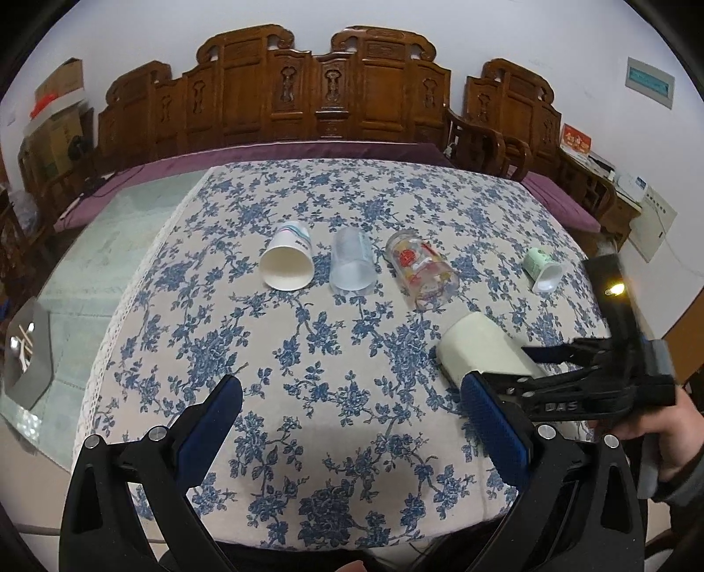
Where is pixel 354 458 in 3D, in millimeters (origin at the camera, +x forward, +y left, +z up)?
(222, -3, -148)

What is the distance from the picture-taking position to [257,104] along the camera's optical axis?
1.03 m

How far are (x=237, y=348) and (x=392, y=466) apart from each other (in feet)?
0.69

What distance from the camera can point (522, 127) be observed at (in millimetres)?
1105

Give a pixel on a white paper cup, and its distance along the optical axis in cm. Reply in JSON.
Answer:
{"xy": [288, 262], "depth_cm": 32.8}

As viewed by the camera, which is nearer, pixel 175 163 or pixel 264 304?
pixel 264 304

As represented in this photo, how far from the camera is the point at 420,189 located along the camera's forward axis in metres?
0.59

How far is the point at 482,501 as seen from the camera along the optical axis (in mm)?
188

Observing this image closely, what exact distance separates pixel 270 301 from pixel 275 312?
0.066 ft

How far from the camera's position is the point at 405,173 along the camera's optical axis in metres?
0.64

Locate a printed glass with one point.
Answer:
[420, 269]

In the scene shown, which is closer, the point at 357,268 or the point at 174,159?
the point at 357,268

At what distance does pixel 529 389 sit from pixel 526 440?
0.388ft

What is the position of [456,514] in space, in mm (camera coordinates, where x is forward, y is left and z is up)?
(182, -100, -204)

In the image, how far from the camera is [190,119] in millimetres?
1012

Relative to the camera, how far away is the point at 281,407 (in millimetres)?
249

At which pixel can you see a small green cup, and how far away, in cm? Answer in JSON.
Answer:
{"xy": [542, 269], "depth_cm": 35.6}

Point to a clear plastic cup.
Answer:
(352, 266)

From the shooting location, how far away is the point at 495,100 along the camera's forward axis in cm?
103.3

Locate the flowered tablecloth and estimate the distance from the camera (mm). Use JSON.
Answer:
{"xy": [308, 352], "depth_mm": 295}

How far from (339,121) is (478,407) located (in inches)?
54.49

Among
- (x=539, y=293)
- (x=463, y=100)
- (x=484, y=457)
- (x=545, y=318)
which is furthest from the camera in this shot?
(x=463, y=100)
